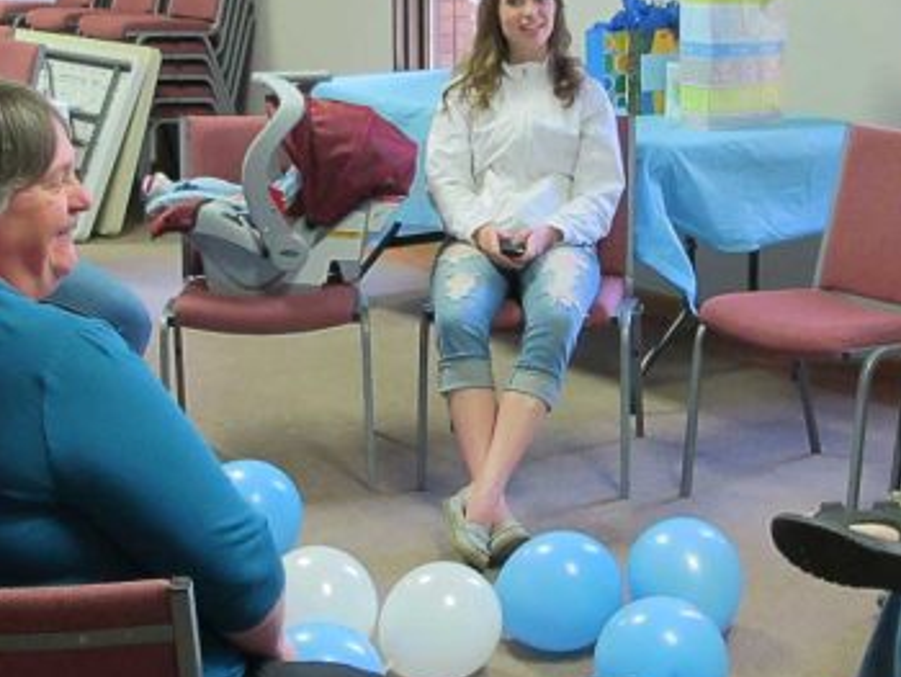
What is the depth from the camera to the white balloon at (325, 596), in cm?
282.0
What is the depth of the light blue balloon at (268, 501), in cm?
316.2
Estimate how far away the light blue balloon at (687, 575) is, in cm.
295.7
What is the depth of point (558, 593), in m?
2.920
